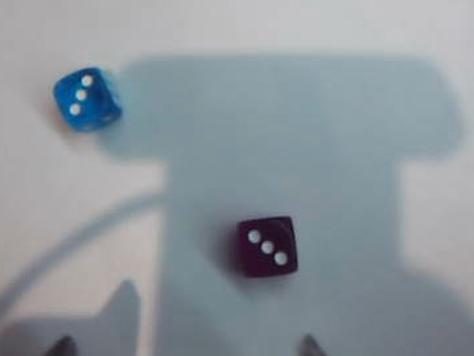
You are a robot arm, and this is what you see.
> If a zoomed-in crop is centered on the blue die seen at (87, 102) and I want it on the purple dice seen at (267, 252) instead, which way do I slide the crop, left or right?
(1) left (2) right
2
> Which piece, right or left, would the blue die seen at (87, 102) land in if the picture were sliced top to bottom at a point between the blue die seen at (87, 102) and the purple dice seen at (267, 252)?
(1) right (2) left
2
